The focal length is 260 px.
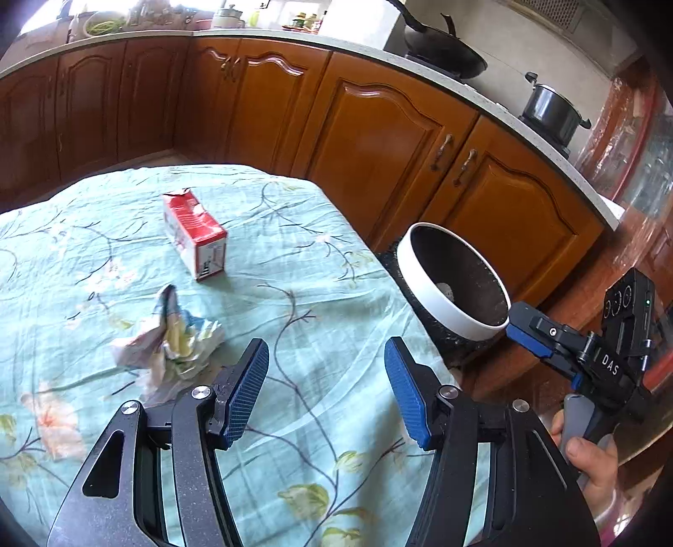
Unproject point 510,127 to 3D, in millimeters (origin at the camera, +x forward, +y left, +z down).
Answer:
(410, -432, -345)

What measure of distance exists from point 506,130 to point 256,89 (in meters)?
0.825

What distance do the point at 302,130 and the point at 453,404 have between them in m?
0.858

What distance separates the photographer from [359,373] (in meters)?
0.202

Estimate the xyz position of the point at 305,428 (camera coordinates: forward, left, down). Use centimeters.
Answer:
(15.8, 1.3, 10.5)

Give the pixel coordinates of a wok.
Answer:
(446, 49)

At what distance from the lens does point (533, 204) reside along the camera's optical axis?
473mm

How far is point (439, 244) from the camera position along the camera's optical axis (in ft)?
1.334

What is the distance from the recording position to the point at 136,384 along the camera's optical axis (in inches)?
5.28

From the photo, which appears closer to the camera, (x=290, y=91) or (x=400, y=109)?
(x=400, y=109)

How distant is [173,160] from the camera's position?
117.0cm

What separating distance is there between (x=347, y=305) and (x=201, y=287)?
137 millimetres

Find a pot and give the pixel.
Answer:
[551, 112]

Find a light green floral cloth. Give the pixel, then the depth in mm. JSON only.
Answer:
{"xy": [295, 261], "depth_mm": 271}

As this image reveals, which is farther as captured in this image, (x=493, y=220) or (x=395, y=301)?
(x=493, y=220)

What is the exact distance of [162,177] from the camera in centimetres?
38.3

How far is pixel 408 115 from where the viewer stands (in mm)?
554

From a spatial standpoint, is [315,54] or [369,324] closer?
[369,324]

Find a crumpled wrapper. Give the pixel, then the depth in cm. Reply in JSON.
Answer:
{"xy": [168, 341], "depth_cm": 13.0}

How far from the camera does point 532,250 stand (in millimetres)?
523

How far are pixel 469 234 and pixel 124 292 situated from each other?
730mm
